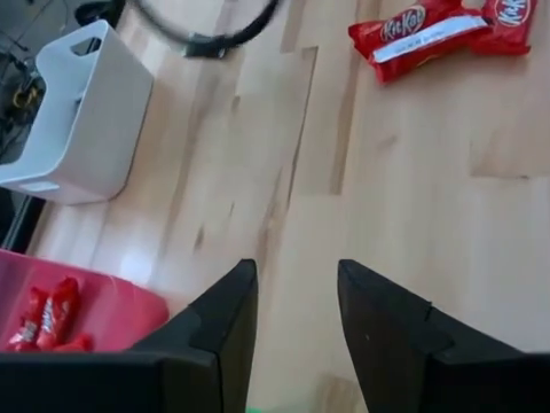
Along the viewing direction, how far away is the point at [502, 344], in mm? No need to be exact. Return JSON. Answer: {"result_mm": 61}
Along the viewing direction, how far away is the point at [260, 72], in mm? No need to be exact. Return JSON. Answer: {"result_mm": 379}
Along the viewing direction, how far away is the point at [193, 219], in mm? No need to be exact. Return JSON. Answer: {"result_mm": 349}
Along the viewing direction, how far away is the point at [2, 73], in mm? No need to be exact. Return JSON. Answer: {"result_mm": 2832}
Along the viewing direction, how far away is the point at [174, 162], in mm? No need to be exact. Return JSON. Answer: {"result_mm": 391}
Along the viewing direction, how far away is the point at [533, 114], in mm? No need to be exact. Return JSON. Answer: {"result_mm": 246}
